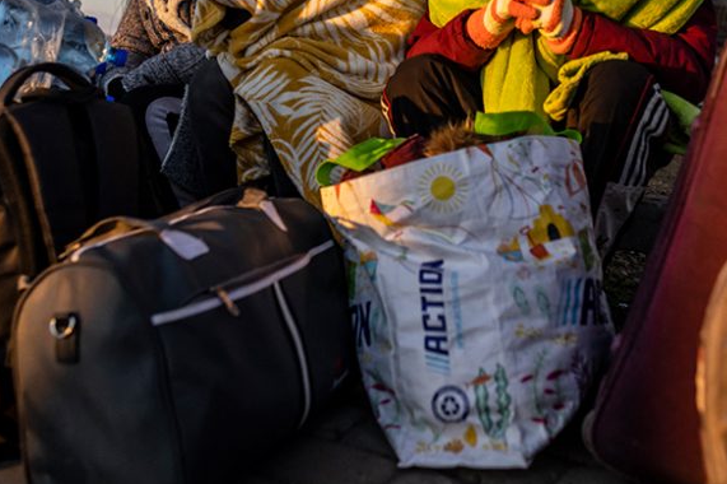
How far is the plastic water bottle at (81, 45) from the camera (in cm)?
247.9
